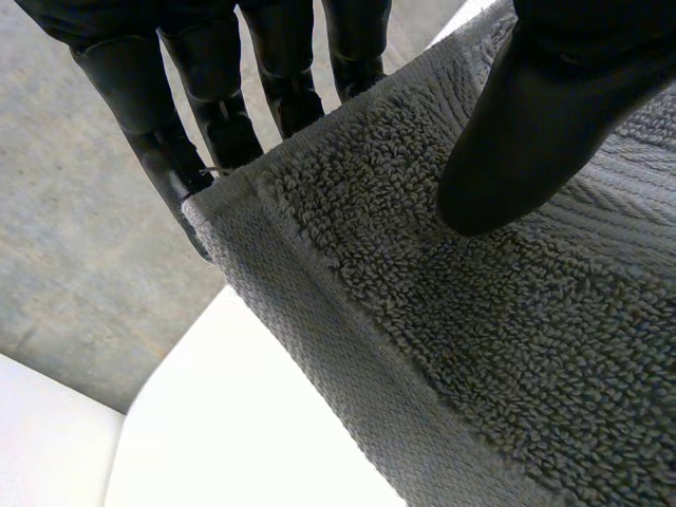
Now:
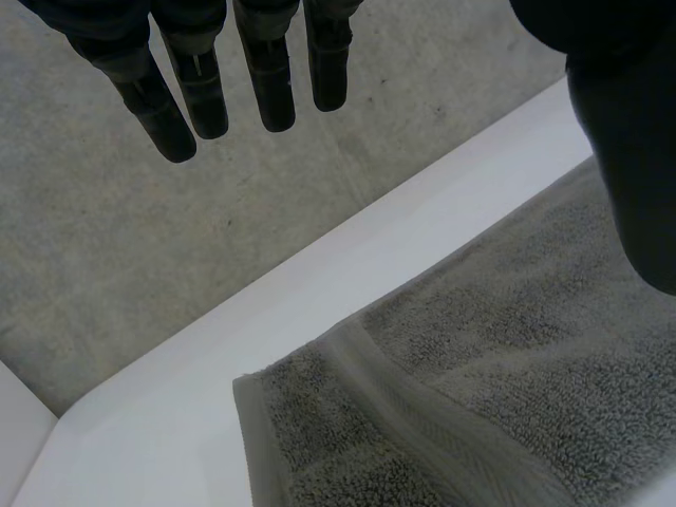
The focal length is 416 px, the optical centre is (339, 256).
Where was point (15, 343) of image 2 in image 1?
[44, 347]
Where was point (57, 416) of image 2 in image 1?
[123, 413]
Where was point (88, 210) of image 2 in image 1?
[63, 164]
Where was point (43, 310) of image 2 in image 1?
[60, 300]
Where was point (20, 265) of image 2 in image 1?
[10, 255]
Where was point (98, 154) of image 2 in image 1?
[46, 84]
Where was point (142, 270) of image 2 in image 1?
[157, 223]
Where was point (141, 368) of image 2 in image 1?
[195, 337]
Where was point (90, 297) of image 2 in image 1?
[108, 271]
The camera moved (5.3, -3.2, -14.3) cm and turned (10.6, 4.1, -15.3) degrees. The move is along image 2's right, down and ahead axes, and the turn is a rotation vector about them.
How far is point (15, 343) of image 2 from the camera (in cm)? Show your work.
Match in image 1: (44, 347)
Lens distortion: small
Corrected for the turn = (44, 347) rotated by (-10.6, -4.1, 15.3) degrees = (-43, 343)
Shift in x = -43 - 15 = -58 px
Pixels from centre = -43 - 339 = -382 px
Depth = (focal length * move right - pixels from centre * move ahead) / shift = (416 * 5.3 - (-382) * (-14.3)) / (-58) = (2204.8 - 5462.6) / (-58) = -3257.8 / (-58) = 56.2 cm
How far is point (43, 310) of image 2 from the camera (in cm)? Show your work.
Match in image 1: (60, 300)
Lens distortion: small
Corrected for the turn = (60, 300) rotated by (-10.6, -4.1, 15.3) degrees = (-4, 297)
Shift in x = -4 - 43 = -47 px
Pixels from centre = -4 - 339 = -343 px
Depth = (focal length * move right - pixels from centre * move ahead) / shift = (416 * 5.3 - (-343) * (-14.3)) / (-47) = (2204.8 - 4904.9) / (-47) = -2700.1 / (-47) = 57.4 cm
